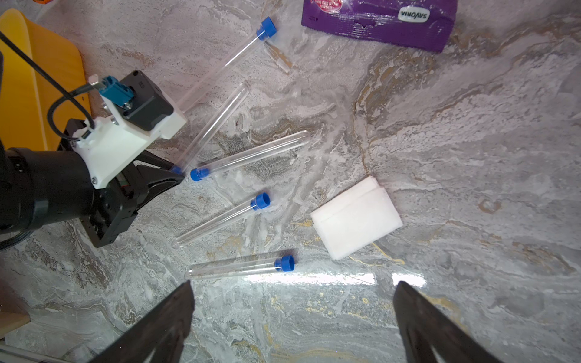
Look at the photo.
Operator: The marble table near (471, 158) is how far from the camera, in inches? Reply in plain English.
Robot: Around 7.0 in.
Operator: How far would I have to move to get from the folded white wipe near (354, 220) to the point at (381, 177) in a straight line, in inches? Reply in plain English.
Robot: Approximately 1.9 in.
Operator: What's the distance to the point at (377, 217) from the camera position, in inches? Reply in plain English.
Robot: It's about 7.6 in away.
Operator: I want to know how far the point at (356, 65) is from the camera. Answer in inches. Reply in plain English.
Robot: 8.0 in.
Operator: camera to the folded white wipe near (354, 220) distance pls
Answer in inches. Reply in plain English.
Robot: 8.0 in or so.
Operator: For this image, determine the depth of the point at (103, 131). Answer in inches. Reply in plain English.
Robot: It's about 6.9 in away.
